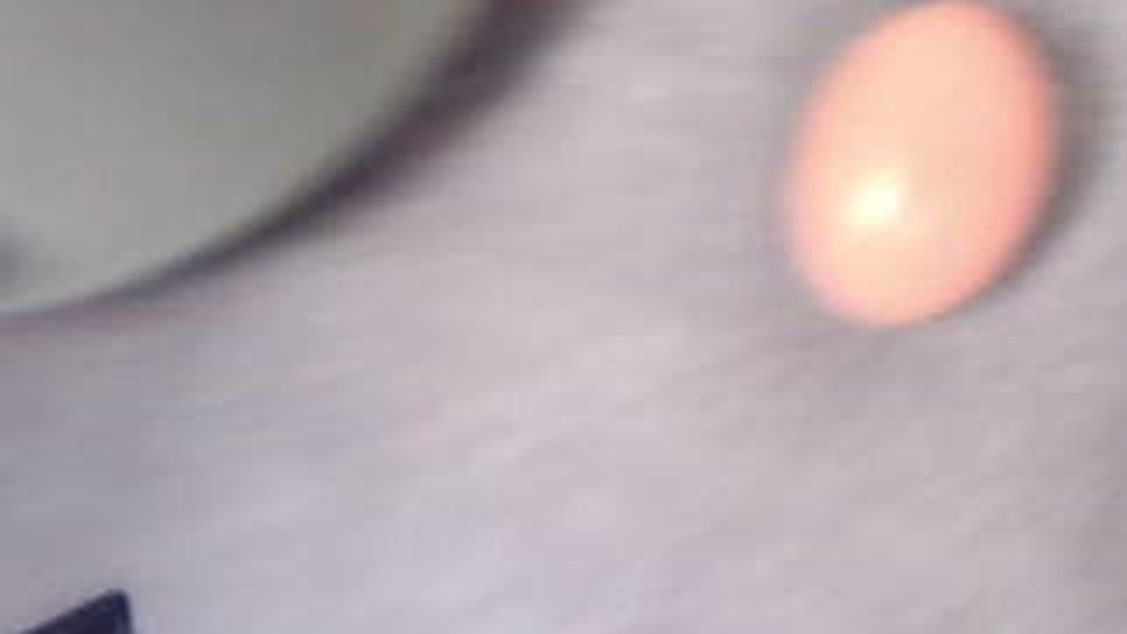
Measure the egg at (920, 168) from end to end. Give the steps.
Real size: about 5.6 cm
Edges: (920, 8), (920, 320)
Size in the image = 320 - 8 = 312 px
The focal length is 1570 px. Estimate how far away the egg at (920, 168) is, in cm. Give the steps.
Distance = focal length * real size / size in the image = 1570 * 5.6 / 312 = 28.2 cm
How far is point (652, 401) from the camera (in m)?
0.312
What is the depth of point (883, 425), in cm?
29.9
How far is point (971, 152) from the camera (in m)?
0.273
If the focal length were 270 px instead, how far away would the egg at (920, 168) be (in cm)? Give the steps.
Distance = focal length * real size / size in the image = 270 * 5.6 / 312 = 4.8 cm
